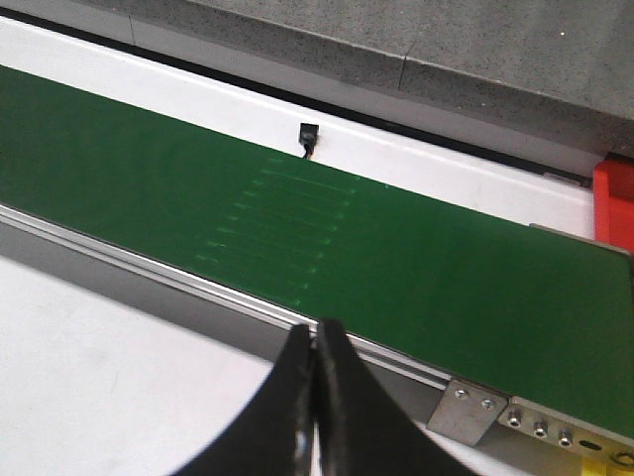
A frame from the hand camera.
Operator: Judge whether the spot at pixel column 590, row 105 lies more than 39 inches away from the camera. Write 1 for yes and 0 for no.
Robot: 0
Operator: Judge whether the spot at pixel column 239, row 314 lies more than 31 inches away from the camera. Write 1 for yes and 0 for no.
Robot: 0
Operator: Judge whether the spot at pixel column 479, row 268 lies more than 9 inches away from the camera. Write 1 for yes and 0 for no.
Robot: 1
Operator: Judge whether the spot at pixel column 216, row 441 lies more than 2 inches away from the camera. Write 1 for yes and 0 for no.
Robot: 1
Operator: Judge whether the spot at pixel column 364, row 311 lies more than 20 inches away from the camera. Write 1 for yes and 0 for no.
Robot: 0
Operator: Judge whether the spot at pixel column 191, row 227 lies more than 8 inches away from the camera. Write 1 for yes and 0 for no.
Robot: 1
